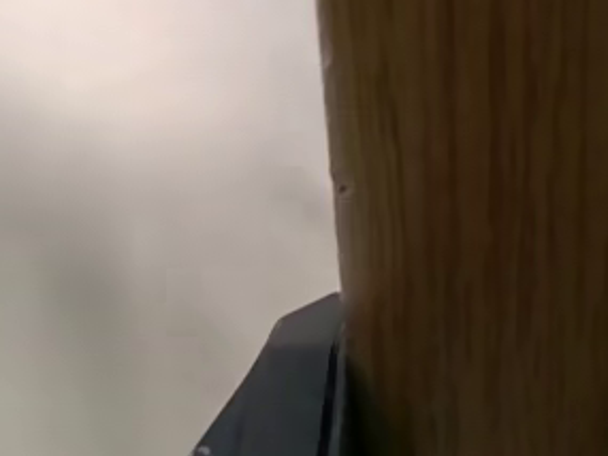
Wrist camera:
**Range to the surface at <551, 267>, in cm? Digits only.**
6.3

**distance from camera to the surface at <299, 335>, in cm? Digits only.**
8.0

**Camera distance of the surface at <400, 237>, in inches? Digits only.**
2.5

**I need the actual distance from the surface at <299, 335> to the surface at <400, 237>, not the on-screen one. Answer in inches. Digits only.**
0.8

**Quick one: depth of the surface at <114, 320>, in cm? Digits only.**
24.6

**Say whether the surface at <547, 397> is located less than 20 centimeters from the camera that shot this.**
Yes.

